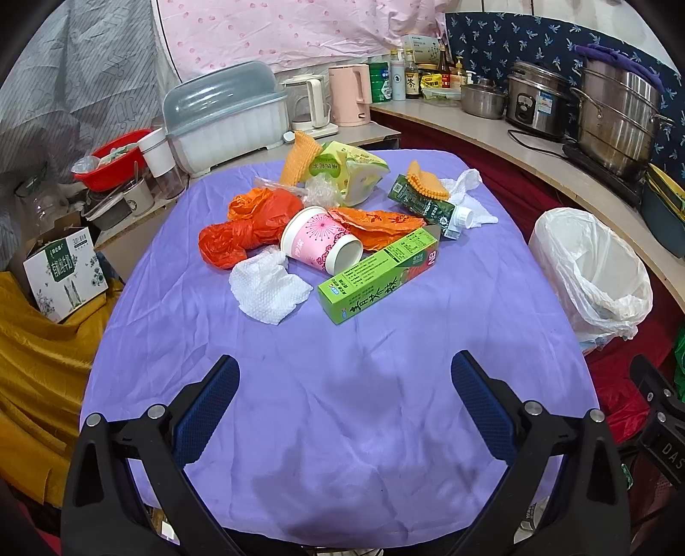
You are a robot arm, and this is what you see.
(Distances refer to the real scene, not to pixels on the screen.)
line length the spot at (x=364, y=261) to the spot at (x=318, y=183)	15.9 centimeters
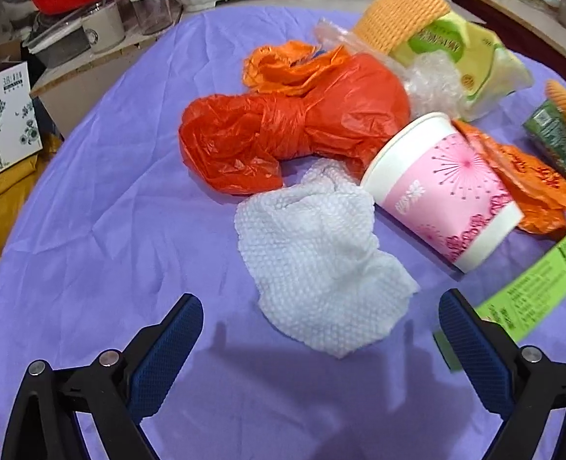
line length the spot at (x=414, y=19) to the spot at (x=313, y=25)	19.8 centimeters
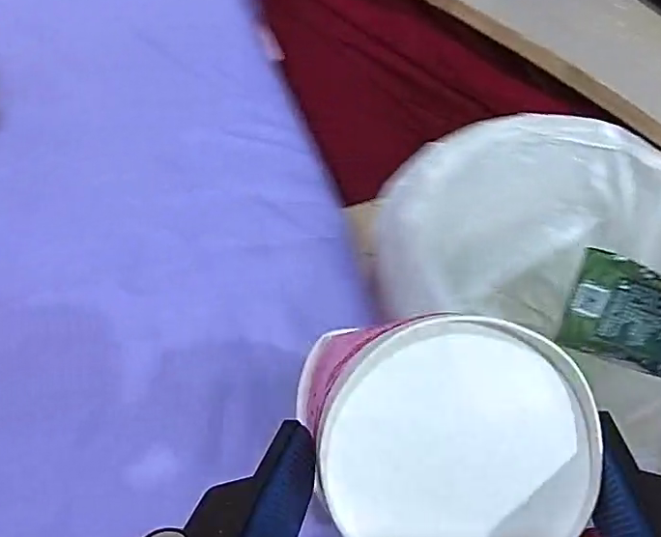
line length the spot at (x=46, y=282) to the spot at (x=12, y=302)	2.2 centimeters
